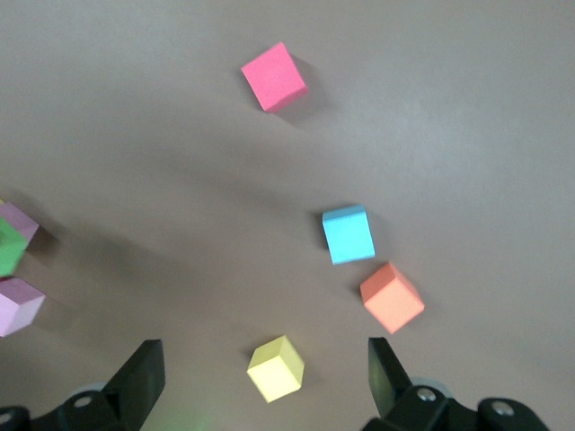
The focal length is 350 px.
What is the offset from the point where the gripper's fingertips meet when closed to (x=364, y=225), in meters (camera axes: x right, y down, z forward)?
(0.109, -0.048, 0.293)

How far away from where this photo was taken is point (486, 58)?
0.444 m

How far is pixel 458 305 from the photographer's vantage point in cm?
52.3

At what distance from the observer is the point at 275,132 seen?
0.501m

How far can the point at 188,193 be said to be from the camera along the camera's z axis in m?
0.539

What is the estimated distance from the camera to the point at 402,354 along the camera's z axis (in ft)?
1.814

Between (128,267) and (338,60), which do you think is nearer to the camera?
(338,60)

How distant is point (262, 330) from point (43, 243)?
0.407 m

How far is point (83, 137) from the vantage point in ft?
1.776

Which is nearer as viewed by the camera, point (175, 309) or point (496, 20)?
point (496, 20)

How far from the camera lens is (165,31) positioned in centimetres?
49.0

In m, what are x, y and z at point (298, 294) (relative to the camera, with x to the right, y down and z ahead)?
(0.015, 0.124, 0.553)

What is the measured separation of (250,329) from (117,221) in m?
0.283

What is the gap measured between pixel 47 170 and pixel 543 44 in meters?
0.739

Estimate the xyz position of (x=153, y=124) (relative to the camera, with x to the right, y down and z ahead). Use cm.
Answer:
(-20.5, -14.0, 52.2)

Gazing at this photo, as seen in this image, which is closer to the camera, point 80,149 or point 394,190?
point 394,190

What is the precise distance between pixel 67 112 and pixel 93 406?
566 millimetres

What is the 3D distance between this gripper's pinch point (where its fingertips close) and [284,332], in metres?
0.429

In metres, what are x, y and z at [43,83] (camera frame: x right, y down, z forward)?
(-0.379, -0.205, 0.530)

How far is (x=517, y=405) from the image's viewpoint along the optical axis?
0.309 feet

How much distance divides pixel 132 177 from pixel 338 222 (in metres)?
0.330

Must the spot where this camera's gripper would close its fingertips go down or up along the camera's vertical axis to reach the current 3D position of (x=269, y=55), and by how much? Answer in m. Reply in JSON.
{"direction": "up", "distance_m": 0.257}

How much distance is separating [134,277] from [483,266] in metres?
0.553

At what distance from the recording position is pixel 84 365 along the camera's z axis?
25.34 inches

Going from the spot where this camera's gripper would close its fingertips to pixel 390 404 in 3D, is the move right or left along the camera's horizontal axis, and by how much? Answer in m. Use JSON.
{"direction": "right", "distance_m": 0.045}
